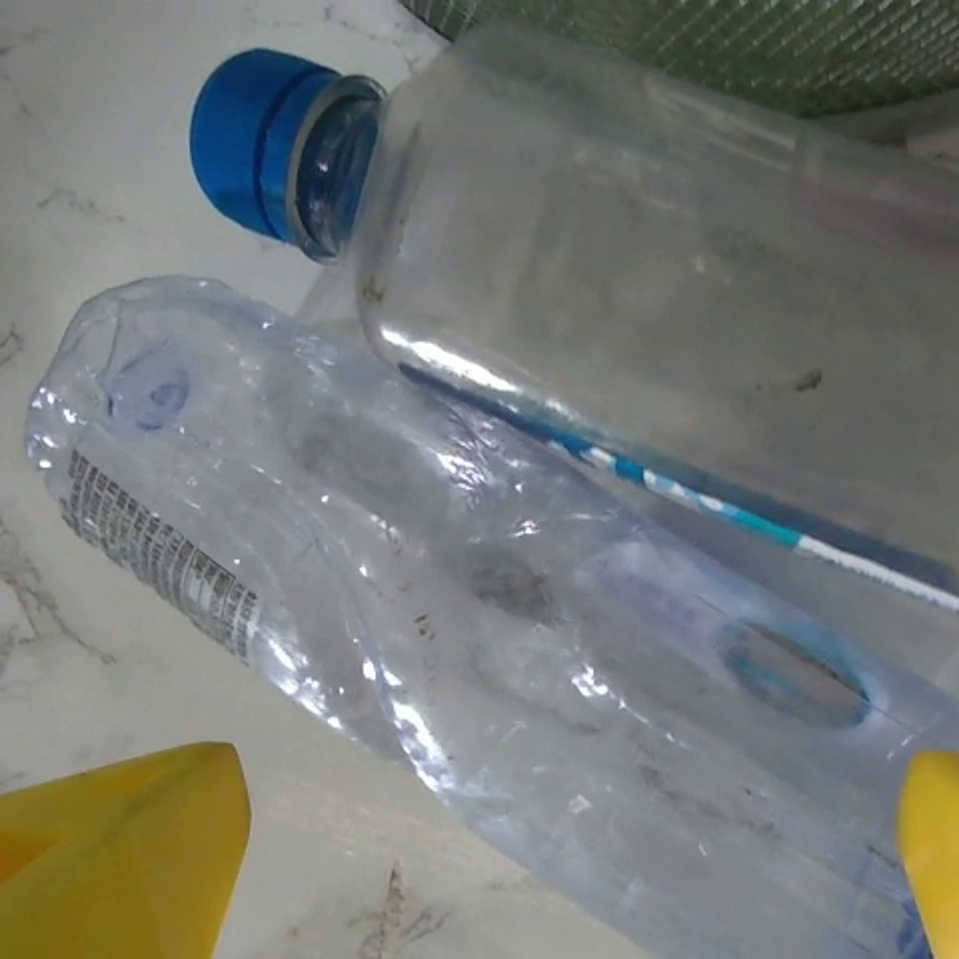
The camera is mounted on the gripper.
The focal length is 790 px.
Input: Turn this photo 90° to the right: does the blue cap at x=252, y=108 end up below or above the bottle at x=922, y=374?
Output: Above
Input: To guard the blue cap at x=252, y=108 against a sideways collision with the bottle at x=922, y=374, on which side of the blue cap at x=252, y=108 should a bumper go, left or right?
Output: Right
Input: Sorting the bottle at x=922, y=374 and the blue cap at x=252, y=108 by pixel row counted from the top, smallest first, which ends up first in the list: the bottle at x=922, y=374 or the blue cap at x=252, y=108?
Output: The blue cap
